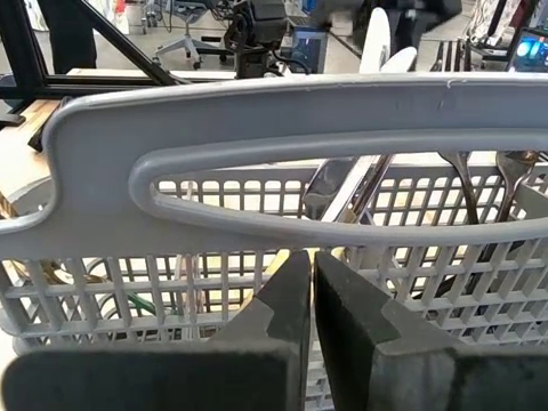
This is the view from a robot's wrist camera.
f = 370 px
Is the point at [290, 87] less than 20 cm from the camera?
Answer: yes
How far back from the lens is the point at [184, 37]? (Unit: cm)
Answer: 333.2 cm
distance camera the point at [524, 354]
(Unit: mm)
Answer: 34 mm
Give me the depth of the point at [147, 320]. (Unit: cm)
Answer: 13.2 cm
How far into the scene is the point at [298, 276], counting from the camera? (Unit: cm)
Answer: 8.5 cm
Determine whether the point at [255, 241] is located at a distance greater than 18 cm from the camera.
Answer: no
